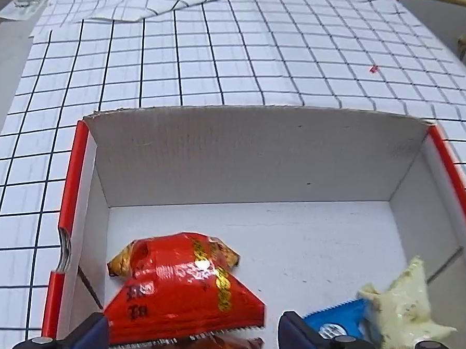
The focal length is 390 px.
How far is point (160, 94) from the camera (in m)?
0.446
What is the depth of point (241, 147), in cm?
29.9
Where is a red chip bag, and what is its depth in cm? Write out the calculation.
Position in the image: (179, 292)
Edge pixels: (171, 235), (189, 338)
Apparent size = √((189 - 171)² + (338 - 235)²) = 105 px
Real size ≈ 6.8 cm
Distance = focal length × real size / apparent size = 390 × 6.8 / 105 = 25.3 cm
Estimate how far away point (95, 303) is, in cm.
27.9
